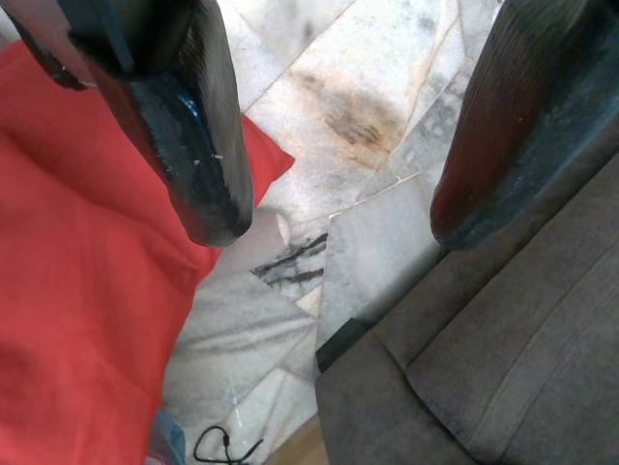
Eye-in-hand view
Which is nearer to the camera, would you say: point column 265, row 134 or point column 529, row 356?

point column 529, row 356

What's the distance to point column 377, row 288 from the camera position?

871 mm

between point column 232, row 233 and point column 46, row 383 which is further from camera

point column 46, row 383

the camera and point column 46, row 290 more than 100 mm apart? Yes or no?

yes

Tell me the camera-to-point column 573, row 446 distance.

528 mm

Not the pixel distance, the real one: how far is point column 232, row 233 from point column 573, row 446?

652 mm

